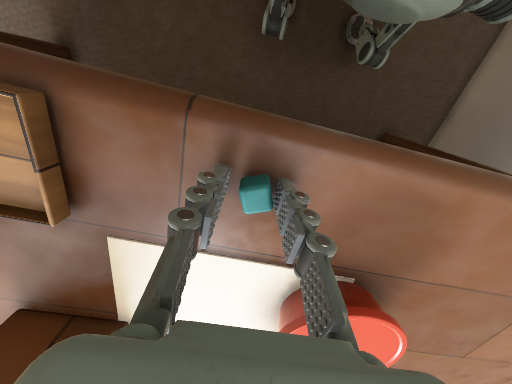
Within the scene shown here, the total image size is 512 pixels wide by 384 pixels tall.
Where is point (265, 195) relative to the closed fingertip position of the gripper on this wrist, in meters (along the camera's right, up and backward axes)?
(0.010, -0.001, 0.005)

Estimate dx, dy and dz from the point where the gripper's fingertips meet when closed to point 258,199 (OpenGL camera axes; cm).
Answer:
(0.5, -0.4, 0.3)

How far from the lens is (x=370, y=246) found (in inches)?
7.90

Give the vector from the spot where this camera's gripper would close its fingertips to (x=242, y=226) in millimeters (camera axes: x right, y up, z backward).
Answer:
(-10, -31, -38)

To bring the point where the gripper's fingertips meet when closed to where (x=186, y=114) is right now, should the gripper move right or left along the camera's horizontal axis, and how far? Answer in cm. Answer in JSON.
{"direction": "left", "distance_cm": 4.7}

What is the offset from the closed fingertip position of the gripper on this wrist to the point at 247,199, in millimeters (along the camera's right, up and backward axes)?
(-4, -4, 3)

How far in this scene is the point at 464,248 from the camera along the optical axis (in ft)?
0.67

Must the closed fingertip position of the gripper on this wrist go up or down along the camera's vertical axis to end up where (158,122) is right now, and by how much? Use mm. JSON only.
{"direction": "up", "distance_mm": 52}

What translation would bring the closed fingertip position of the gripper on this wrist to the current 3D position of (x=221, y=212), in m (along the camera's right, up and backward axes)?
(-0.029, -0.017, -0.031)

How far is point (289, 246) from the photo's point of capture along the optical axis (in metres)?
0.11

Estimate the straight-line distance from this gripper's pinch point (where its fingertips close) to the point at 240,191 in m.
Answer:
0.01

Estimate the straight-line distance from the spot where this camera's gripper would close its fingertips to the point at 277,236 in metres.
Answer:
0.07

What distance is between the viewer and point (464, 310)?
0.25m

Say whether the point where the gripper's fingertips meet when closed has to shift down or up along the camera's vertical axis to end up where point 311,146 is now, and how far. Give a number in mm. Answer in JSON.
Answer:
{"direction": "up", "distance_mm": 37}

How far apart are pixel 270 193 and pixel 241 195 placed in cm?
2.1

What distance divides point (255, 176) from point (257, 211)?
0.092 feet

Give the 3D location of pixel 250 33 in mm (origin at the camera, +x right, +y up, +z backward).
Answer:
(-20, 567, -709)

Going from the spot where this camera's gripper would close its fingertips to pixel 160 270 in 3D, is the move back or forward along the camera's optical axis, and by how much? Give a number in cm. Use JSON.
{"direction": "back", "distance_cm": 7.9}

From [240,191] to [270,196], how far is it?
0.074ft

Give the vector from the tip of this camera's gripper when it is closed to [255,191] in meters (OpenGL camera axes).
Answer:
(0.002, 0.002, 0.006)
